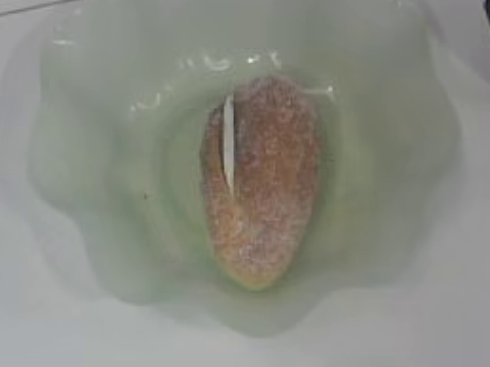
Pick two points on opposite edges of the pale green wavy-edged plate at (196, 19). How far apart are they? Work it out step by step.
Physical span ≈ 20.9 cm
Edges: (42, 77), (436, 181)
Span in the image = √((436 - 42)² + (181 - 77)²) = 407 px
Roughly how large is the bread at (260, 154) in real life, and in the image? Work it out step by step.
Physical span ≈ 10.9 cm
Edges: (260, 78), (260, 289)
Span in the image = 289 - 78 = 211 px
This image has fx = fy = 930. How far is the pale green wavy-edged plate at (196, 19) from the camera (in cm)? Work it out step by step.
Depth = focal length · physical span / span in the image = 930 · 20.9 / 407 = 47.8 cm
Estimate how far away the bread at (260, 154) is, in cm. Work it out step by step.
Depth = focal length · physical span / span in the image = 930 · 10.9 / 211 = 48.0 cm
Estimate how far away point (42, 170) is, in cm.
46.9
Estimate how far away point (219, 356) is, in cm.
49.3
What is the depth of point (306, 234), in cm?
51.0
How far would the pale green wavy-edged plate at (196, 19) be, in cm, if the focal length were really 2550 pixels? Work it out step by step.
Depth = focal length · physical span / span in the image = 2550 · 20.9 / 407 = 130.9 cm
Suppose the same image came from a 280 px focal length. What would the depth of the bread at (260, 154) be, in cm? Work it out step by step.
Depth = focal length · physical span / span in the image = 280 · 10.9 / 211 = 14.5 cm
